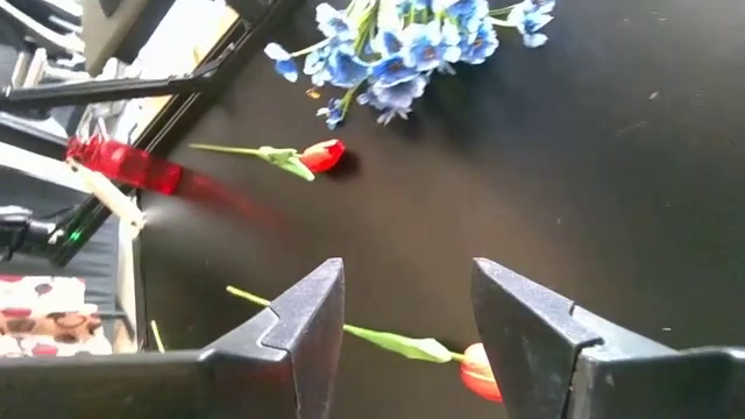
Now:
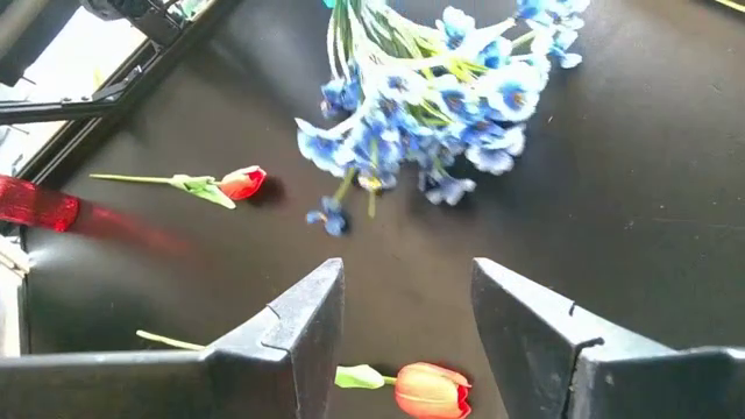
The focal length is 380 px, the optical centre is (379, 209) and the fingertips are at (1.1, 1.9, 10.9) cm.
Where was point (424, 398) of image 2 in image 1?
[489, 377]
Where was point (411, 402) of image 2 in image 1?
[477, 380]
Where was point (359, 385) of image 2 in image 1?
[425, 358]
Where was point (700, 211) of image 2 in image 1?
out of view
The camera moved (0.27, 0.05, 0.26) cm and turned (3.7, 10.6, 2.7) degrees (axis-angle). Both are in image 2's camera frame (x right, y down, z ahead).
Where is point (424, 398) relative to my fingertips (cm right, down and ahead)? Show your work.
In image 1: (489, 377)
Lens distortion: small
Corrected for the turn = (489, 377) rotated by (-3.7, -10.6, -2.7) degrees = (426, 396)
Shift in x = 426 - 424 = 2 px, too small to triangulate
Depth by eye ≈ 23.3 cm
Right of the camera = (x - centre x) × depth / focal length = (424 - 379) × 23.3 / 380 = 2.8 cm
Down from the camera = (y - centre y) × depth / focal length = (398 - 209) × 23.3 / 380 = 11.6 cm
From the fingertips = (right, down, depth) - fingertips = (2.8, 11.6, 23.3) - (1.1, 1.9, 10.9) = (1.7, 9.7, 12.4) cm
Would the fingertips close on that exact spot? no
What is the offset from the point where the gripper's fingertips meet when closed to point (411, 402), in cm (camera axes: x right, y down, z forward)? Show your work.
In image 1: (477, 380)
Lens distortion: small
Corrected for the turn = (477, 380) rotated by (-3.7, -10.6, -2.7) degrees = (415, 401)
Shift in x = 415 - 411 = 4 px, too small to triangulate
Depth by eye ≈ 23.5 cm
Right of the camera = (x - centre x) × depth / focal length = (411 - 379) × 23.5 / 380 = 2.0 cm
Down from the camera = (y - centre y) × depth / focal length = (402 - 209) × 23.5 / 380 = 11.9 cm
From the fingertips = (right, down, depth) - fingertips = (2.0, 11.9, 23.5) - (1.1, 1.9, 10.9) = (0.9, 10.0, 12.6) cm
Would the fingertips close on that exact spot? no
